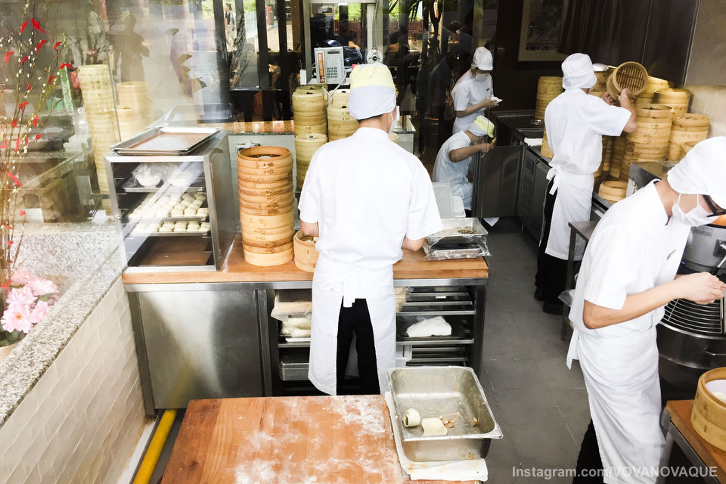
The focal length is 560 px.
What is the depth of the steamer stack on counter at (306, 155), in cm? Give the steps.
Edges: (300, 134), (301, 188)
Actual span ≈ 28.1 cm
Span in the image = sqrt((301 - 300)^2 + (188 - 134)^2) = 54 px
Depth = focal length * actual span / span in the image = 560 * 28.1 / 54 = 291.4 cm
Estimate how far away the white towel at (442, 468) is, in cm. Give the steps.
Edges: (385, 401), (487, 475)
Actual span ≈ 34.1 cm
Span in the image = sqrt((487 - 385)^2 + (475 - 401)^2) = 126 px
Depth = focal length * actual span / span in the image = 560 * 34.1 / 126 = 151.6 cm
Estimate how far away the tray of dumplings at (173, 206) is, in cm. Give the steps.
Edges: (128, 215), (207, 208)
Actual span ≈ 37.0 cm
Span in the image = sqrt((207 - 128)^2 + (215 - 208)^2) = 79 px
Depth = focal length * actual span / span in the image = 560 * 37.0 / 79 = 262.3 cm
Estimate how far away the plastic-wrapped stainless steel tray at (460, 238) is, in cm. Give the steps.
Edges: (423, 246), (486, 242)
Actual span ≈ 30.8 cm
Span in the image = sqrt((486 - 423)^2 + (246 - 242)^2) = 63 px
Depth = focal length * actual span / span in the image = 560 * 30.8 / 63 = 273.8 cm
